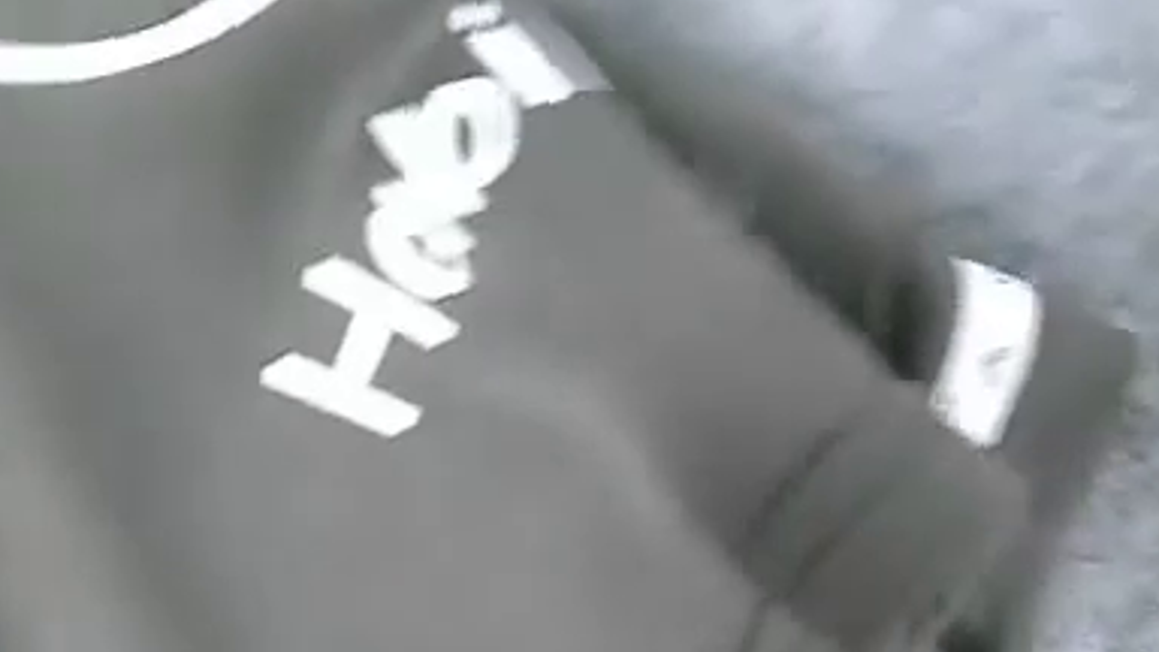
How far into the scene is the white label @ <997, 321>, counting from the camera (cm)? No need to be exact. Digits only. 17
